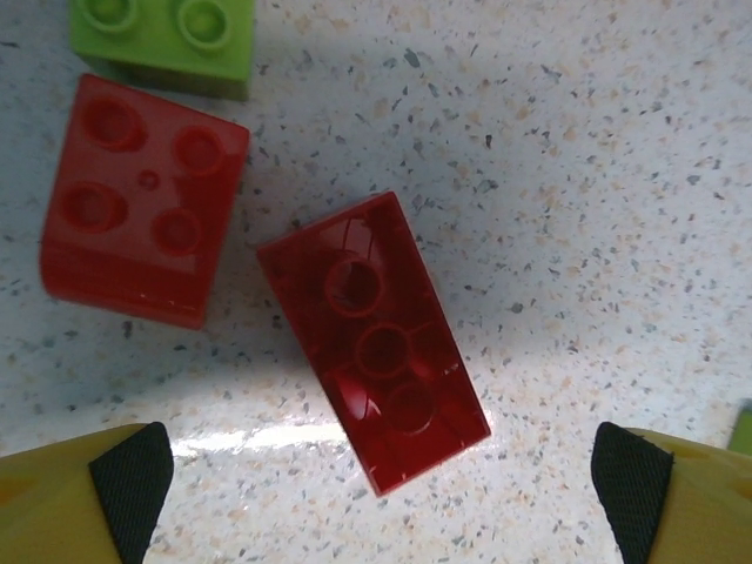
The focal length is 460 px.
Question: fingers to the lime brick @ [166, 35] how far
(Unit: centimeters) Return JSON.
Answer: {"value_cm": 9.0}

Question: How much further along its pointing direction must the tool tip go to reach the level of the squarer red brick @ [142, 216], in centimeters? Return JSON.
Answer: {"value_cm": 1.7}

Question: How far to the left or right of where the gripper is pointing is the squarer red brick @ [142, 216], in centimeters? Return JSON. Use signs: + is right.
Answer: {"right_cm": -4.7}

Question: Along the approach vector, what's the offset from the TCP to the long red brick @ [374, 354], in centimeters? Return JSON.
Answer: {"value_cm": 1.8}

